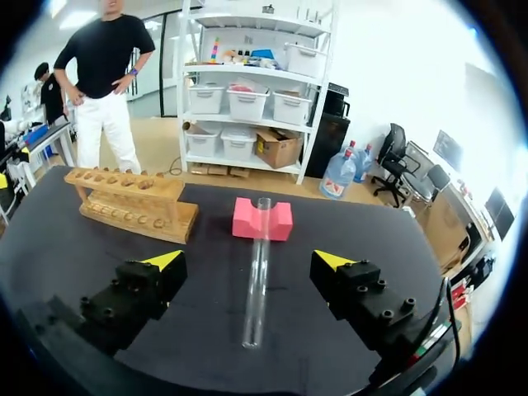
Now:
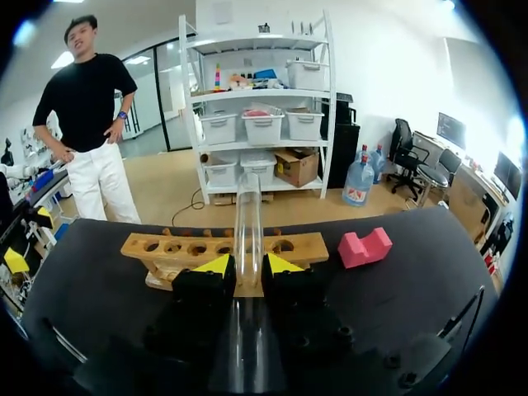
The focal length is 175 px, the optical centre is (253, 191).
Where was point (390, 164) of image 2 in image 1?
[377, 167]
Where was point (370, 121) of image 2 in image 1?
[365, 121]
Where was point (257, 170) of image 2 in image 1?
[236, 144]
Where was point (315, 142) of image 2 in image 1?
[298, 126]
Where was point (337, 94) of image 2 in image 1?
[331, 84]
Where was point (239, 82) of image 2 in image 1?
[233, 58]
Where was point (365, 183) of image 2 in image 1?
[343, 178]
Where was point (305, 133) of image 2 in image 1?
[289, 116]
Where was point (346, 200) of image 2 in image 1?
[323, 191]
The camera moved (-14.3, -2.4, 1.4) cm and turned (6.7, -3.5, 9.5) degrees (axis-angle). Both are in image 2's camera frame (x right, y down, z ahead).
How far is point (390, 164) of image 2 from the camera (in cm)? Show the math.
Match in image 1: (377, 167)
Lens distortion: too large to triangulate
Depth ~ 181.3 cm
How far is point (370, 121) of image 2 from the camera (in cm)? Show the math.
Match in image 1: (365, 121)
Lens distortion: too large to triangulate
Depth ~ 158.4 cm
